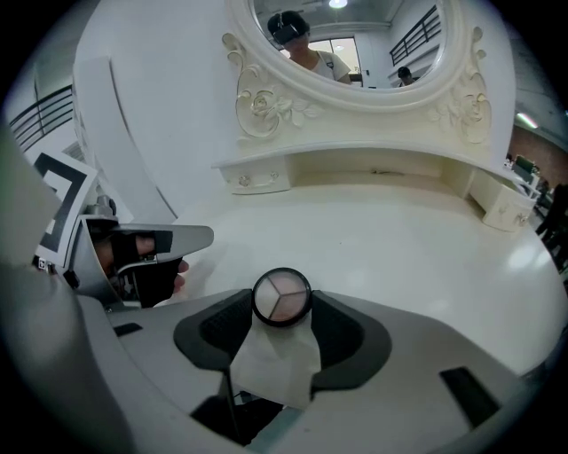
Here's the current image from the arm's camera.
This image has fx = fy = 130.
How far back is point (388, 142) relative to the round compact at (280, 296), as seen by the camera? Roughly is fine.

2 inches

Range to point (334, 343)? Roughly is fine.

3 inches

Any idea how far the round compact at (280, 296) is from point (297, 108)? Roughly is fine.

14 inches

